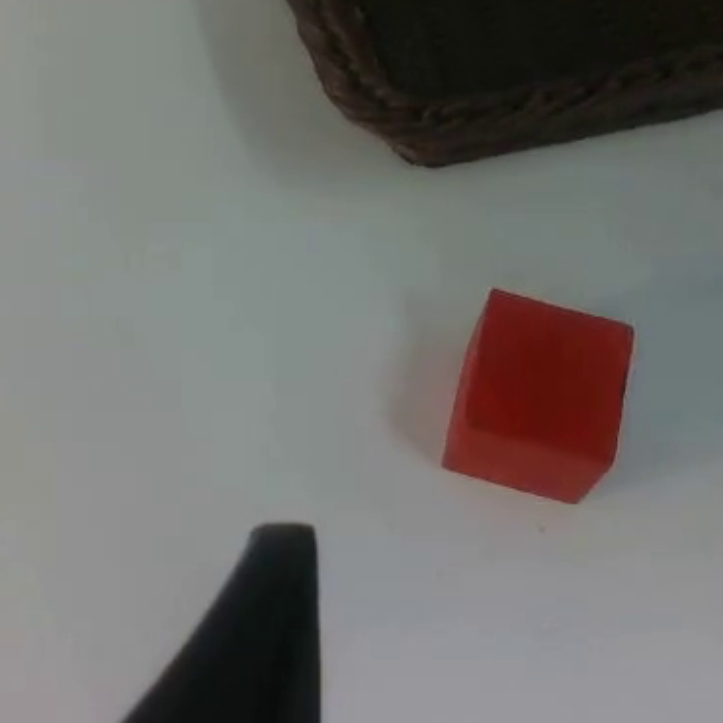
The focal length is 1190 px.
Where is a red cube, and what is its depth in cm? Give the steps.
Pixel: (538, 395)
Edges: (518, 489), (566, 309)
Apparent size = √((566 - 518)² + (489 - 309)²) = 186 px
Physical size ≈ 6.5 cm
Depth = focal length · physical size / apparent size = 1190 · 6.5 / 186 = 41.6 cm
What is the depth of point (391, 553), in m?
0.404
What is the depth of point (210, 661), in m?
0.088
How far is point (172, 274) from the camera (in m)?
0.444
